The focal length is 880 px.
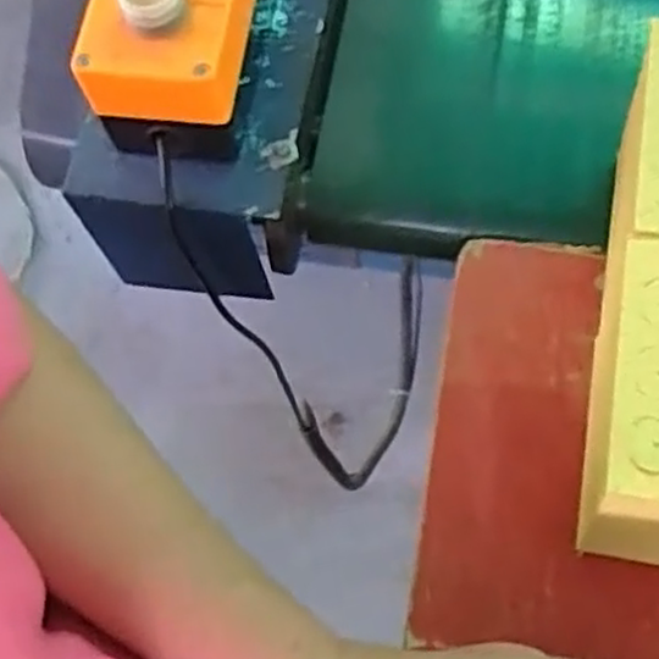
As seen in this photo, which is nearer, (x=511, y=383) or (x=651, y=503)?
(x=651, y=503)

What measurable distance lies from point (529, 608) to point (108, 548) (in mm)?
201

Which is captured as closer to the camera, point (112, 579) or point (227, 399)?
point (112, 579)

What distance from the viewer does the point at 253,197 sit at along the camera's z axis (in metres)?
0.484

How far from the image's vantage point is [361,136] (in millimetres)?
535

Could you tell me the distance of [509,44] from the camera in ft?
1.746

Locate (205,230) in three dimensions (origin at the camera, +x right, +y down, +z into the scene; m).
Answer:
(-0.067, -0.054, 0.511)

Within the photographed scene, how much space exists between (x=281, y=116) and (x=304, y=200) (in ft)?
0.171

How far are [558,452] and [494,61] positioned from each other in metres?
0.242

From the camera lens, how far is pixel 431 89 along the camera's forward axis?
537 millimetres

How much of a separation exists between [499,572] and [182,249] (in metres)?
0.261

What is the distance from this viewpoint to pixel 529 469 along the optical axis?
1.430ft

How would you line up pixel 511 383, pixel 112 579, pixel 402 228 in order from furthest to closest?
pixel 402 228 > pixel 511 383 > pixel 112 579

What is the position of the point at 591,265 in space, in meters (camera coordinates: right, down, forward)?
(0.148, -0.036, 0.488)

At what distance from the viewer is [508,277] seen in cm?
48.9

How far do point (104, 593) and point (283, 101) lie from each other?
0.296 metres

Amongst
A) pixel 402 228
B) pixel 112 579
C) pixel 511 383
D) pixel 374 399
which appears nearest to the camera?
pixel 112 579

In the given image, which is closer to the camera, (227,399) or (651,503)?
(651,503)

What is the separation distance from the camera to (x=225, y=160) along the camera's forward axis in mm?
497

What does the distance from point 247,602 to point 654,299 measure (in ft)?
0.669

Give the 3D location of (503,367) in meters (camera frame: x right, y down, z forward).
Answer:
(0.093, 0.021, 0.464)

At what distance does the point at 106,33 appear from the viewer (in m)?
0.457

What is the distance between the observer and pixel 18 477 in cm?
32.0
